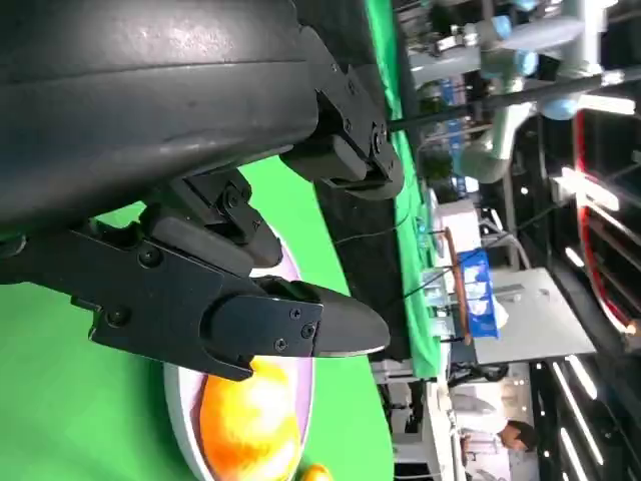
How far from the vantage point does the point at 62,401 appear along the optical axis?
15.9cm

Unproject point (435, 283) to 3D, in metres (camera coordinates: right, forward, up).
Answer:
(0.279, 1.009, -0.106)

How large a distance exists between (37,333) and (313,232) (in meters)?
0.374

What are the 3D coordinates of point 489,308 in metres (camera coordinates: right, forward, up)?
(0.434, 1.046, -0.177)

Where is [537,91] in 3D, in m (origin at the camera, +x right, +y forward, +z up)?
(0.408, 0.755, 0.291)

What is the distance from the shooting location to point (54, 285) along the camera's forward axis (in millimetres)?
72

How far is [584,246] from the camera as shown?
18.614ft

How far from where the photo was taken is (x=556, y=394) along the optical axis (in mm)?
4902

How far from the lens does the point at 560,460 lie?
4.728 meters

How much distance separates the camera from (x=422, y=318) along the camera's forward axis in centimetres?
100.1

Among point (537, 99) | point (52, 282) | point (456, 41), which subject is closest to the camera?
point (52, 282)

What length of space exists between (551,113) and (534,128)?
4.334 m

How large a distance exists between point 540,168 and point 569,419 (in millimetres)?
3287

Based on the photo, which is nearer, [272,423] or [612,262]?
[272,423]

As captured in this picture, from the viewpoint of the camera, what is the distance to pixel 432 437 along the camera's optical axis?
3.778 feet

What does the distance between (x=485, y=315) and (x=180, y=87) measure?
111.1cm

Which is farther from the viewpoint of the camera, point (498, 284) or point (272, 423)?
point (498, 284)

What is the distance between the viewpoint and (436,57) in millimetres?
1402

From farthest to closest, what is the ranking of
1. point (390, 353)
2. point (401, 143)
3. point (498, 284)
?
point (498, 284) → point (390, 353) → point (401, 143)

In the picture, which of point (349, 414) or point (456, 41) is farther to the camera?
point (456, 41)

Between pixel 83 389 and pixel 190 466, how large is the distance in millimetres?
67

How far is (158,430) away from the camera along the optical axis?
20.4 centimetres

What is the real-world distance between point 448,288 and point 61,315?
0.968m
